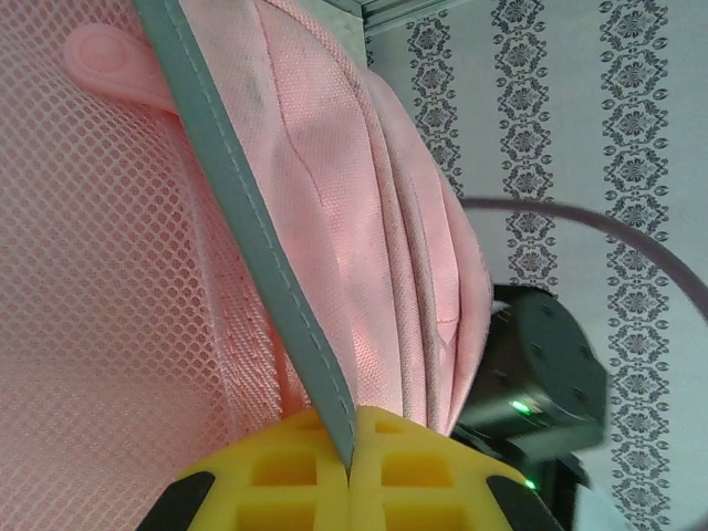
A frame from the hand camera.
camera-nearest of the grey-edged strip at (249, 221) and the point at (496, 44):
the grey-edged strip at (249, 221)
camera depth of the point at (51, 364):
8.8 cm
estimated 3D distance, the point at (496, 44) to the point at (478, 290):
59.3 cm
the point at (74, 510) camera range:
9.0 cm
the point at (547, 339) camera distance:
18.8 cm
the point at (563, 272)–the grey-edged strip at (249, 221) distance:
65.6 cm
